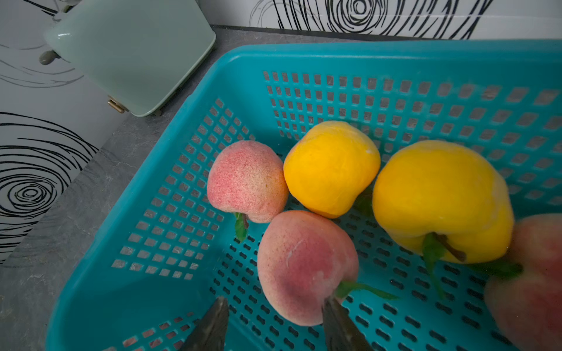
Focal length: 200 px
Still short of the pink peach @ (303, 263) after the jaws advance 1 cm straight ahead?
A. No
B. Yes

B

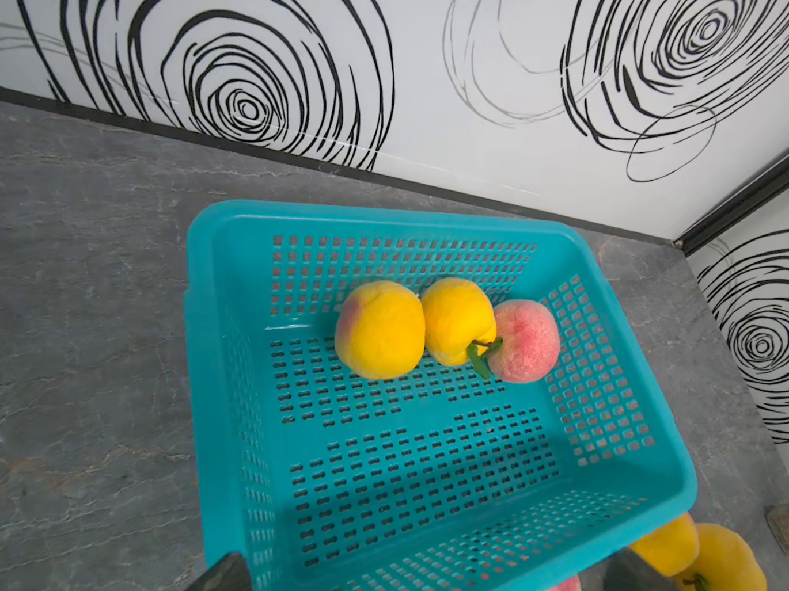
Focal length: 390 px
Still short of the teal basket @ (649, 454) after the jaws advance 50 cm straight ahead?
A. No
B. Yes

A

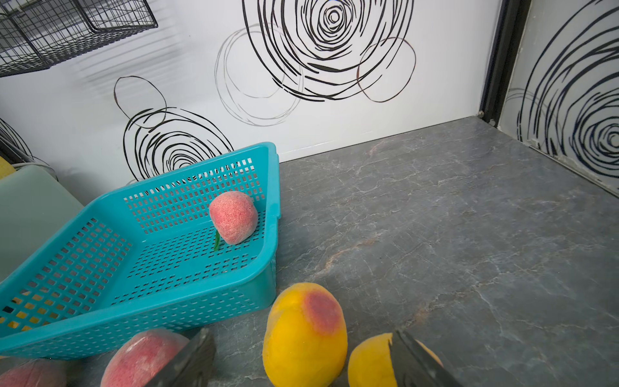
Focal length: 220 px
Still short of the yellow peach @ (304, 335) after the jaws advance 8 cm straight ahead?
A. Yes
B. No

B

